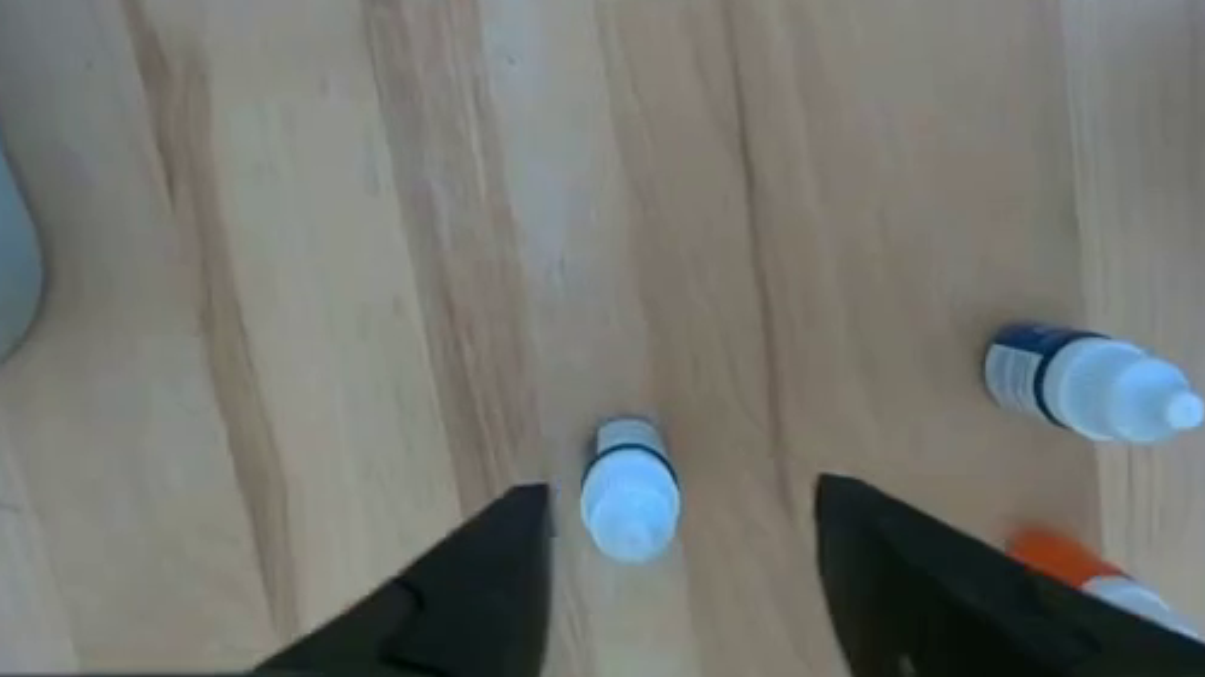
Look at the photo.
Input: If something is placed just right of the white-capped dropper bottle at x=1068, y=377 in the picture, is it on the side of the white-capped dropper bottle at x=1068, y=377 that faces the white ribbed cap at x=630, y=497?
Output: no
Input: Cropping away the upper part of the picture bit by bit, which of the white ribbed cap at x=630, y=497 or the white-capped dropper bottle at x=1068, y=377 is the last to remain?
Output: the white ribbed cap
Input: Suppose a tracker confused the two and placed the white-capped dropper bottle at x=1068, y=377 at the white ribbed cap at x=630, y=497's location. In the image, is its error toward the right or left?
Output: left
